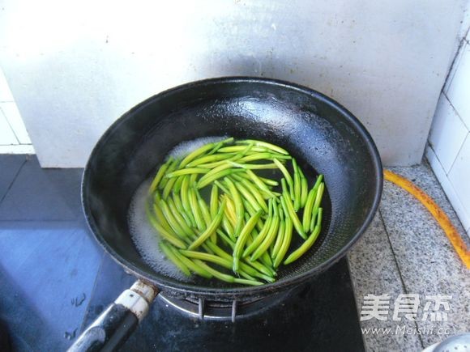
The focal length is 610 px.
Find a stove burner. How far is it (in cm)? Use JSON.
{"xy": [222, 307], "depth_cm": 74.3}
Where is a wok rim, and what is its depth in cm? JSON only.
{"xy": [234, 290], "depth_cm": 60.0}
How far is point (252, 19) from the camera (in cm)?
82.0
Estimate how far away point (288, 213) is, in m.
0.760
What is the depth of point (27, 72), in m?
0.888
